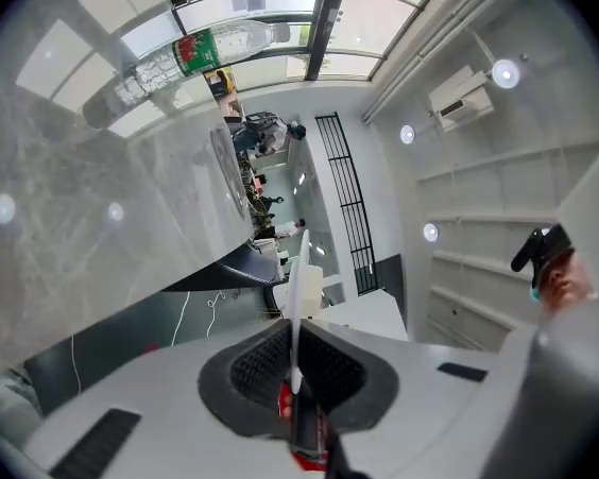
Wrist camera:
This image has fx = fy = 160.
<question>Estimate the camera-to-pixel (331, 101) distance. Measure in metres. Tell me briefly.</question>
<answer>3.98 m from the camera.</answer>
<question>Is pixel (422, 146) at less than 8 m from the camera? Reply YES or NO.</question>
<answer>YES</answer>
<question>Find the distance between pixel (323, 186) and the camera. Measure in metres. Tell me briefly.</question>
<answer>About 4.80 m.</answer>
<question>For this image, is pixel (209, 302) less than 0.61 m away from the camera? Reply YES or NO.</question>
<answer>NO</answer>
